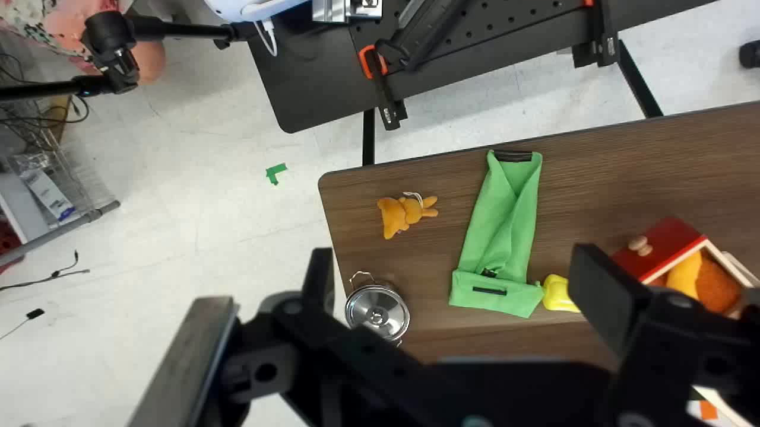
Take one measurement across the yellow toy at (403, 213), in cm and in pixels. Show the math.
True span: about 7.4 cm
Edges: (382, 219), (430, 207)
Span in the image = sqrt((430 - 382)^2 + (219 - 207)^2) = 49 px
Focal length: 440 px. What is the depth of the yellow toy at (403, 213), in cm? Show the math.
Depth = focal length * true span / span in the image = 440 * 7.4 / 49 = 66.4 cm
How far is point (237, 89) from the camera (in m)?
1.415
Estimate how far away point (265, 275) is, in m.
1.676
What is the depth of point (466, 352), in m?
0.725
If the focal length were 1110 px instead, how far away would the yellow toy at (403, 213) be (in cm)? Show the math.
Depth = focal length * true span / span in the image = 1110 * 7.4 / 49 = 167.6 cm
